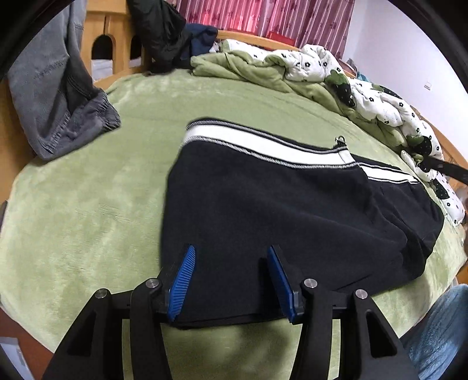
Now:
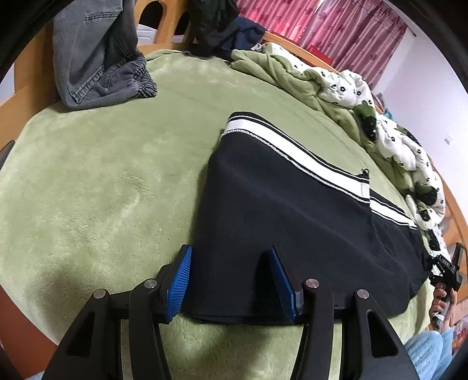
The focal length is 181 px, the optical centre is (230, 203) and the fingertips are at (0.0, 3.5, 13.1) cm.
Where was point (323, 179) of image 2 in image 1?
[290, 163]
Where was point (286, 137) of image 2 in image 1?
[247, 129]
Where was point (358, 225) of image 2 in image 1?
[346, 199]
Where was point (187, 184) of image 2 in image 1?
[155, 202]
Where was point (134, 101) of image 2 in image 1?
[101, 137]
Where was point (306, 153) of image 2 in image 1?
[271, 139]
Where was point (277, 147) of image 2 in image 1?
[234, 143]
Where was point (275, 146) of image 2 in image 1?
[231, 144]
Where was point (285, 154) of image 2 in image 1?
[244, 148]
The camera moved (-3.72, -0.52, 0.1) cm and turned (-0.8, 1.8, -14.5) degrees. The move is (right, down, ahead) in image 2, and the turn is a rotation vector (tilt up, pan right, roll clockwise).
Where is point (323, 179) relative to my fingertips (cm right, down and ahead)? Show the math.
In image 1: (290, 163)
Lens distortion: too large to triangulate
Depth by eye ≈ 22.3 cm
Right of the camera ≈ 12.7 cm
Down from the camera ≈ -3.2 cm
From the fingertips = (right, down, depth) - fingertips = (12.7, -3.2, 22.3) - (0.0, 3.5, 13.1) = (12.7, -6.7, 9.2) cm
Between the fingers? no
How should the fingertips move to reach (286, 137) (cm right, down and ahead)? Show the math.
In image 1: (247, 129)
Lens distortion: too large to triangulate
Depth by eye ≈ 23.3 cm
Right of the camera ≈ 7.8 cm
Down from the camera ≈ -9.2 cm
From the fingertips = (right, down, depth) - fingertips = (7.8, -9.2, 23.3) - (0.0, 3.5, 13.1) = (7.8, -12.7, 10.2) cm
Between the fingers? no
